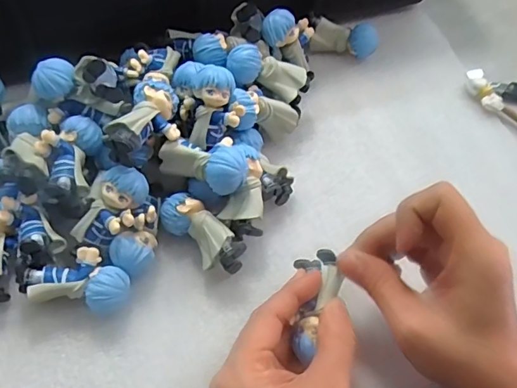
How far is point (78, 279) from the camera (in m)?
0.282
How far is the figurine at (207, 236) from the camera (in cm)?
31.4
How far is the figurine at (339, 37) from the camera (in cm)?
42.6
